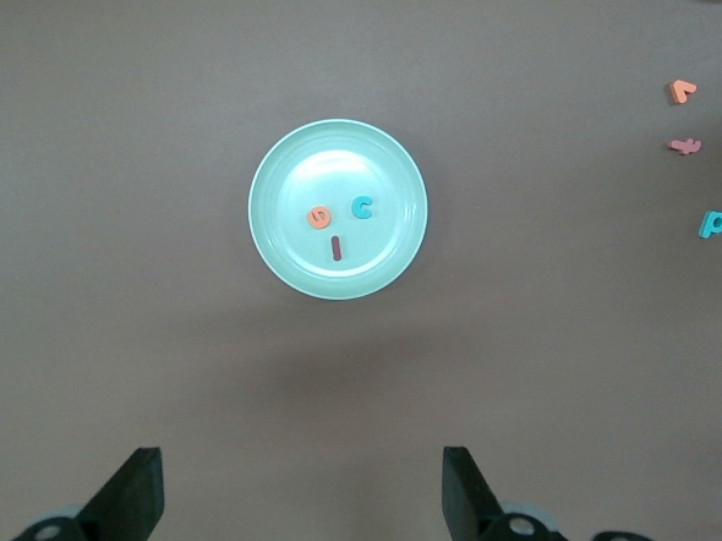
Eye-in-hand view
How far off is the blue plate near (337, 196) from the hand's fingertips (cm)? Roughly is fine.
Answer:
40cm
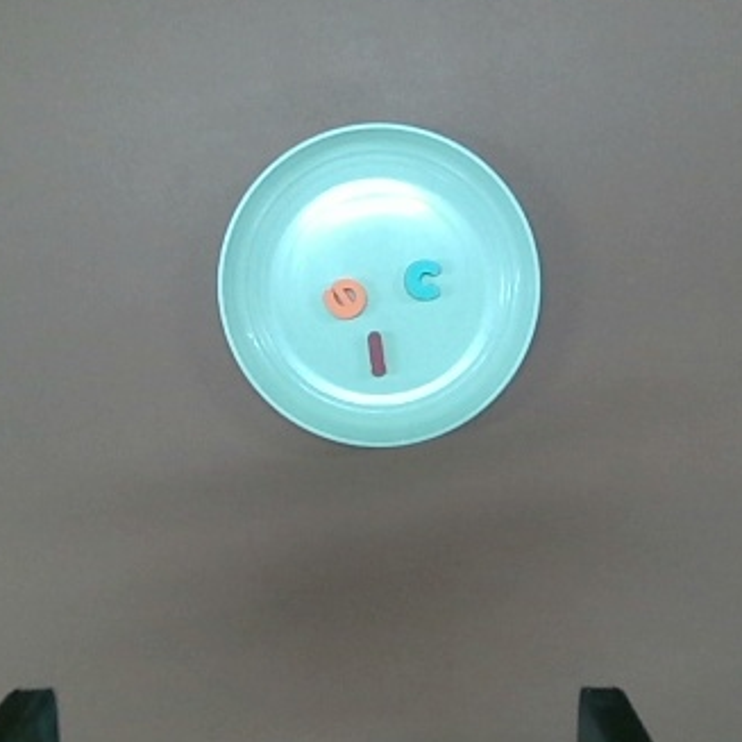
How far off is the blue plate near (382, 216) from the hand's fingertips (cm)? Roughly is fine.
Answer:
42cm
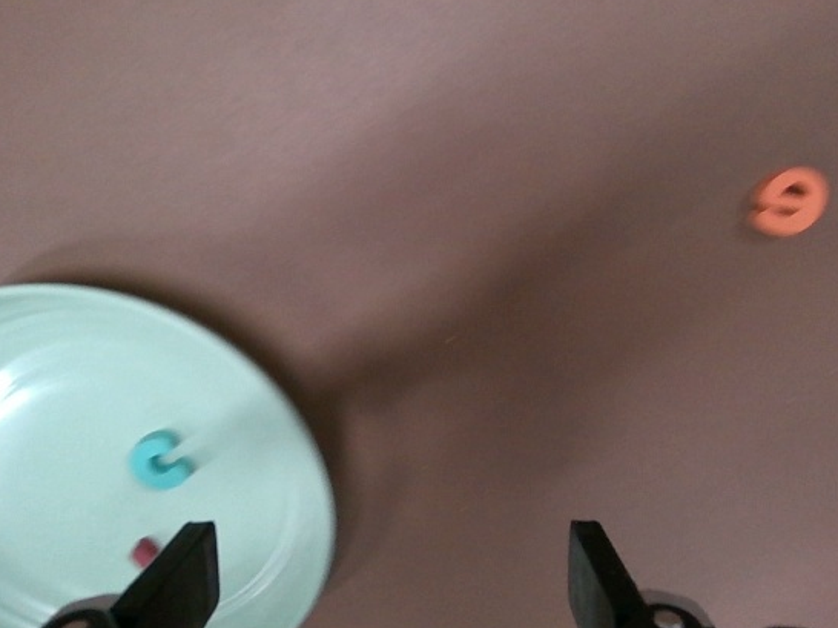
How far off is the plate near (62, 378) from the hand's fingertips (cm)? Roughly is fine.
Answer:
16cm
